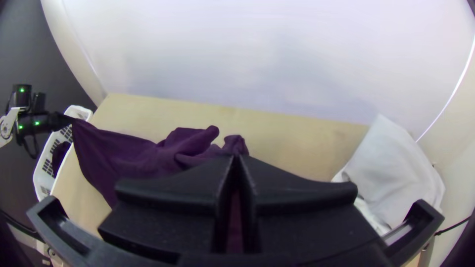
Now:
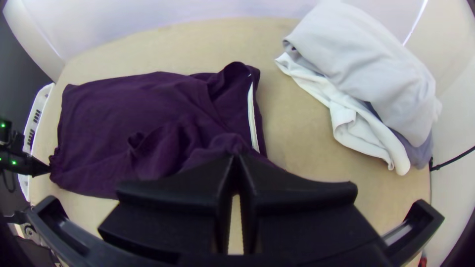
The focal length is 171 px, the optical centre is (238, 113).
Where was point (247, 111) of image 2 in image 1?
hidden
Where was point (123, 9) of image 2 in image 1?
[178, 63]
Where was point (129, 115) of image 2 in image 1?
hidden
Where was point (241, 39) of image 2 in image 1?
[303, 147]
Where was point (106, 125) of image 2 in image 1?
hidden
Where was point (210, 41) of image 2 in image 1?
[275, 143]
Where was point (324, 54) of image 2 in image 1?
[369, 187]
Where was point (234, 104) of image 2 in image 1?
hidden
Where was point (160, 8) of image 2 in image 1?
[219, 75]
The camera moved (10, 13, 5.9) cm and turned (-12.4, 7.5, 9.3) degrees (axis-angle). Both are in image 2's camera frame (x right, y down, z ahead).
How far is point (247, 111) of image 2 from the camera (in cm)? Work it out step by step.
In image 1: hidden, so can't triangulate
Depth by eye: about 23.2 cm
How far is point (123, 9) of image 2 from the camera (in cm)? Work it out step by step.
In image 1: (178, 63)
Lens distortion: too large to triangulate
Depth by eye: about 42.5 cm
